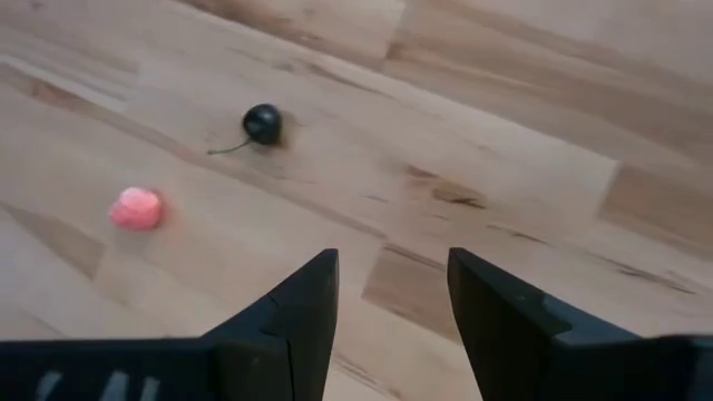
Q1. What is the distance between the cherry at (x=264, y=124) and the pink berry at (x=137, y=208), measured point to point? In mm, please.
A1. About 107 mm.

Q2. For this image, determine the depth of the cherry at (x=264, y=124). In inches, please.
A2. About 8.5 in.

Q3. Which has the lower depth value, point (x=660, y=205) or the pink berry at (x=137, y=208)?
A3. Point (x=660, y=205).

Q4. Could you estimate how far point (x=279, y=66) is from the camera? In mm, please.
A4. About 234 mm.

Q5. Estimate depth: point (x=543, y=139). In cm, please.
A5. About 20.2 cm.

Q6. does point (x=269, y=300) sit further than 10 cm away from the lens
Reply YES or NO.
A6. NO.

